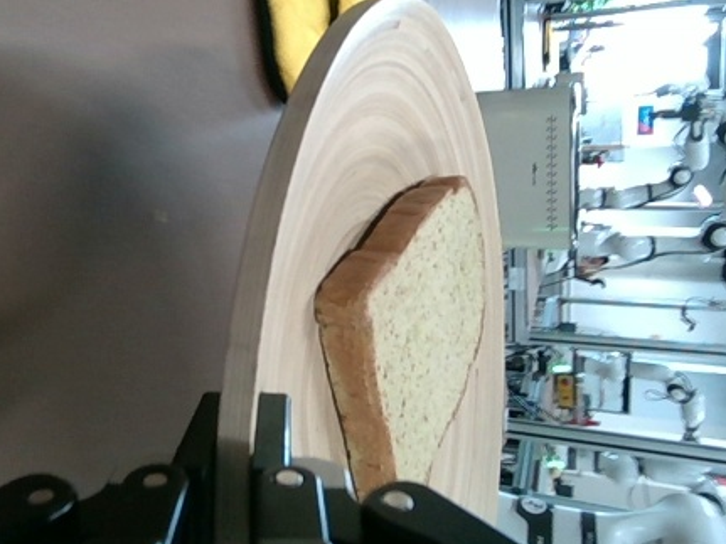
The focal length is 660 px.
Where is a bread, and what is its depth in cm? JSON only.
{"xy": [401, 304], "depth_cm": 25.0}
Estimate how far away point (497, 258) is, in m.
0.367
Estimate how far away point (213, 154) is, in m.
0.373
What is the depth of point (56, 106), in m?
0.262
